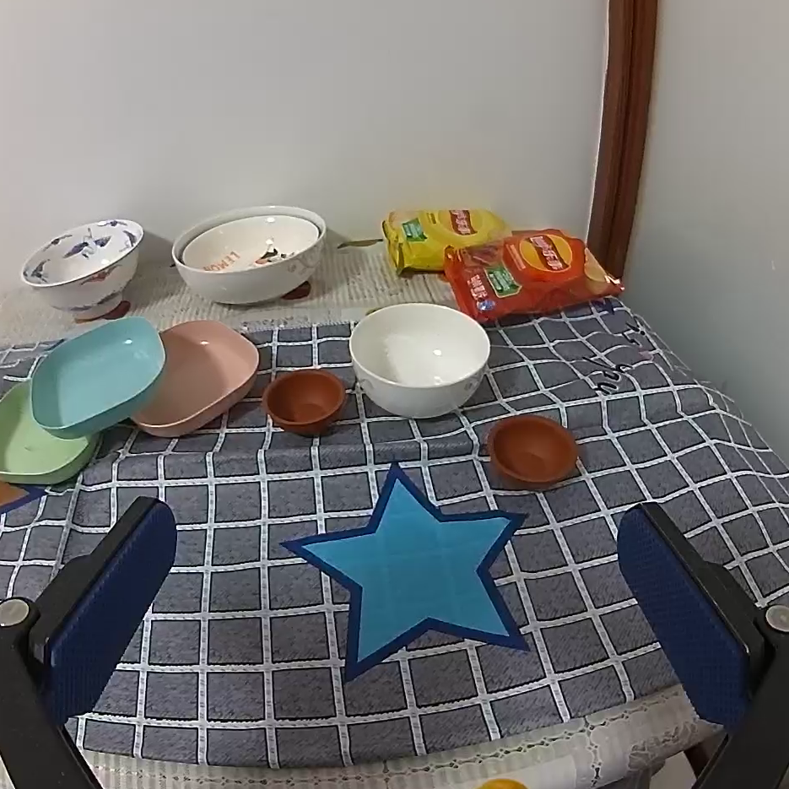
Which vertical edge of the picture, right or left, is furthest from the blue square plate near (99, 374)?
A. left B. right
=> B.
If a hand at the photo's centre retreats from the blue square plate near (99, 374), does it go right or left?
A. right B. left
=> A.
